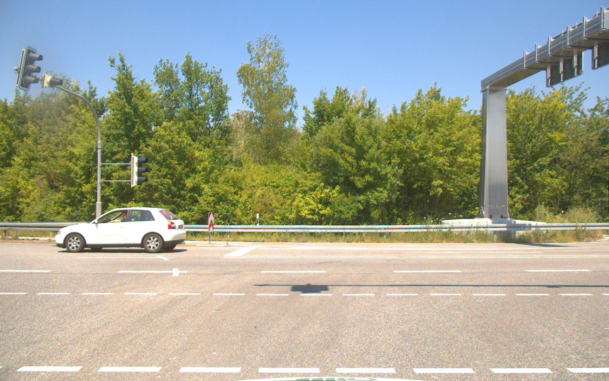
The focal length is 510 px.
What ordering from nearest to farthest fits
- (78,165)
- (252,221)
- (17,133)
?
(252,221)
(78,165)
(17,133)

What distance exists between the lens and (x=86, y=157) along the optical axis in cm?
2992

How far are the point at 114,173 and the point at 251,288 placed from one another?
925 inches

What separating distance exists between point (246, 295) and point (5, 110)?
1617 inches

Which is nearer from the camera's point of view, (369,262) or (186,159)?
(369,262)

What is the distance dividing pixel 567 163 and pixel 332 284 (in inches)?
1149

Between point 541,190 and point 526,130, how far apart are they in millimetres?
3635

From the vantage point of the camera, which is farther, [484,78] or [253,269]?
[484,78]

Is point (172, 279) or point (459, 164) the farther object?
point (459, 164)

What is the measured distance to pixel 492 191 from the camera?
26764mm

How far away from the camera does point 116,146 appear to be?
98.7 feet

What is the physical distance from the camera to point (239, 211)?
27.5 meters

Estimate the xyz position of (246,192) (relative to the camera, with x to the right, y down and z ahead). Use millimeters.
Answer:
(-3558, 301, 29183)

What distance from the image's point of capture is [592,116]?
3161cm

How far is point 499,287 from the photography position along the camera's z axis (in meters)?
8.88

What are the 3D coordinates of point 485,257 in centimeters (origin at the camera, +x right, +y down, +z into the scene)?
(506, 191, 1474)

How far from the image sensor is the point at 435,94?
2957cm

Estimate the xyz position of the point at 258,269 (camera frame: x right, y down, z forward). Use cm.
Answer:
(-114, 177, 1160)

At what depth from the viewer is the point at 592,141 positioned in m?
31.9

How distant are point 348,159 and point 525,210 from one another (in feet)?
43.1

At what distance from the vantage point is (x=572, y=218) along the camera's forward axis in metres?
25.4

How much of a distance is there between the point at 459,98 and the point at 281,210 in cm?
1189

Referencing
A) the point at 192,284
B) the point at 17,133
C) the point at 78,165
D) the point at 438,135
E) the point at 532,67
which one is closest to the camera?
the point at 192,284
